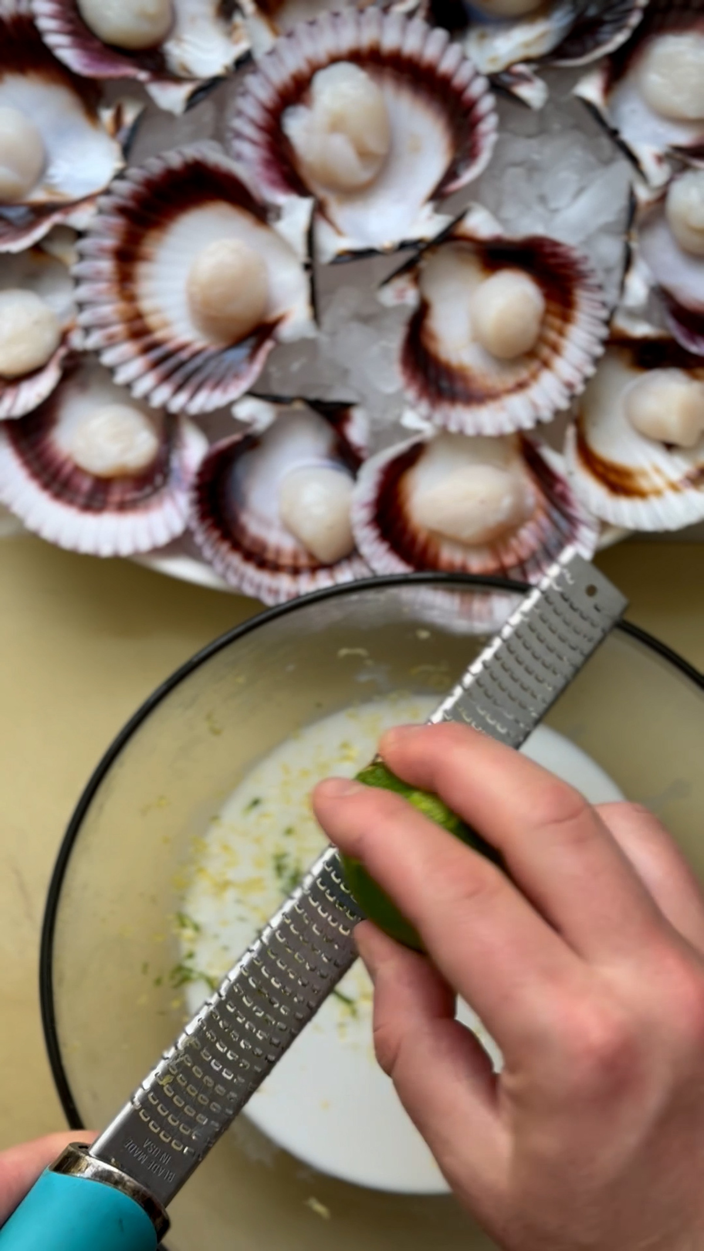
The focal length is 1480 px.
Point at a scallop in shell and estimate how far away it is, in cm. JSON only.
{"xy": [192, 280], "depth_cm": 46.5}
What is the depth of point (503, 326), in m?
0.451
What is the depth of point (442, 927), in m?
0.267
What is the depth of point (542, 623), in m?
0.368
